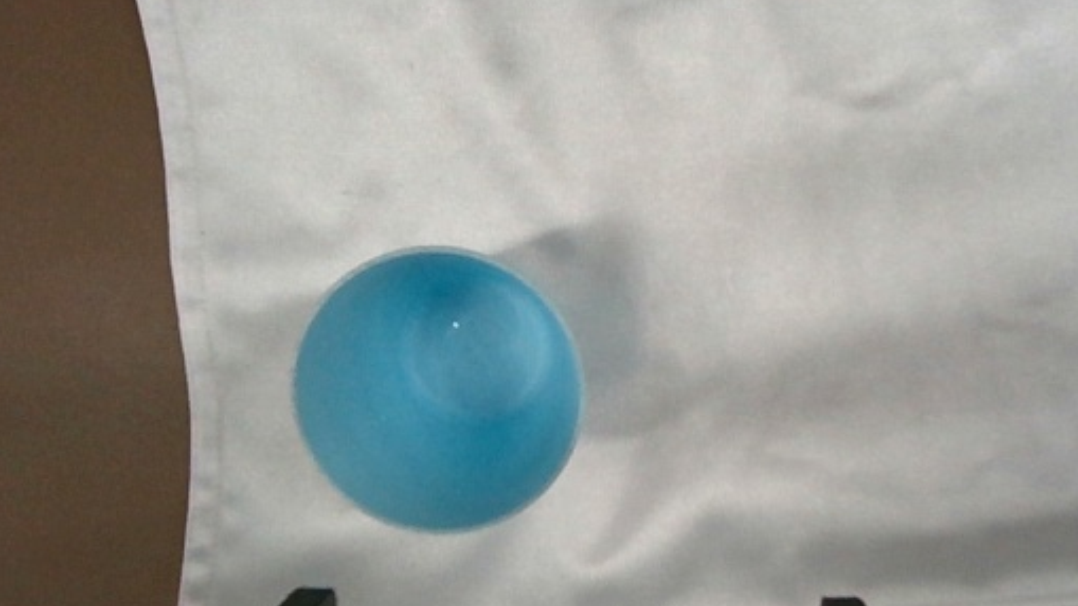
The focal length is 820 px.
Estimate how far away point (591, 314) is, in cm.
29.4
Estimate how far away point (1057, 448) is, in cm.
30.7
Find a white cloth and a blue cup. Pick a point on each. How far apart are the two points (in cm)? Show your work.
White cloth: at (875, 121), depth: about 29.4 cm
Blue cup: at (386, 350), depth: about 22.6 cm
Difference across the image: about 17.5 cm
Depth difference = 29.4 - 22.6 = 6.8 cm
Distance = sqrt(difference across the image^2 + depth difference^2) = sqrt(17.5^2 + 6.8^2) = 18.8 cm
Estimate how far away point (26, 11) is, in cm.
27.7
